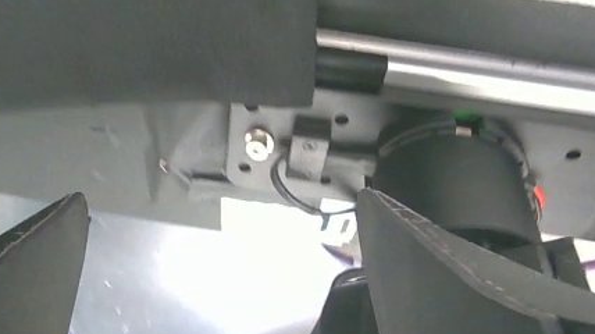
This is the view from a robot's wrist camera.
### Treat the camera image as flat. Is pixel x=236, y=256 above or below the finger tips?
Below

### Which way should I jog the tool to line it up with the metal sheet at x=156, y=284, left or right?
Left

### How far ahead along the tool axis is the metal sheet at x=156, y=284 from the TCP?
0.076 m

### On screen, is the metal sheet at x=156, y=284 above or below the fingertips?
Below

